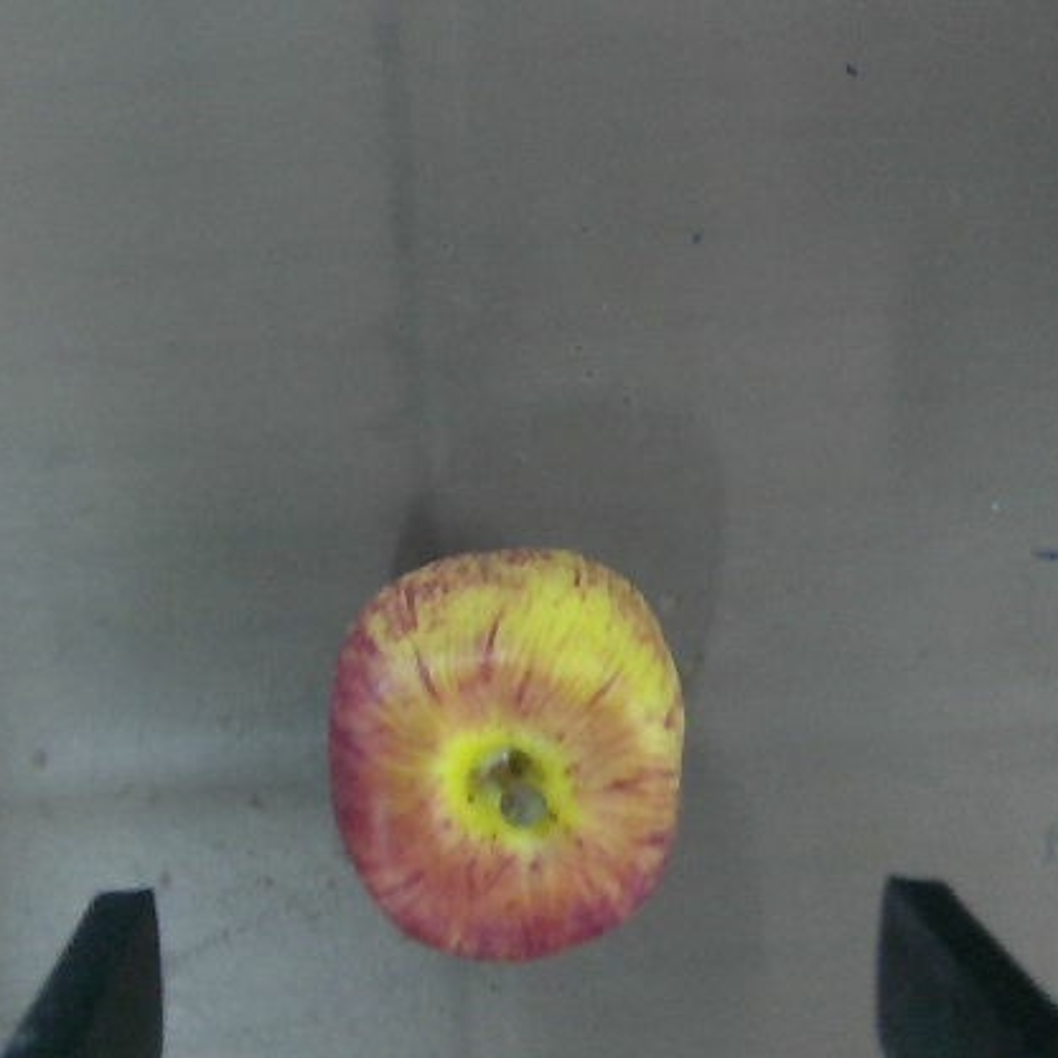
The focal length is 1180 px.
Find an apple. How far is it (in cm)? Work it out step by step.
Location: (507, 710)
Edge pixels: (507, 550), (507, 960)
Apparent size = 960 - 550 = 410 px
Actual size ≈ 6.9 cm
Distance = focal length × actual size / apparent size = 1180 × 6.9 / 410 = 19.9 cm
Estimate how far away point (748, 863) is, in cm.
25.7
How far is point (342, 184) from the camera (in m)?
0.251
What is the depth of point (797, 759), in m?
0.256
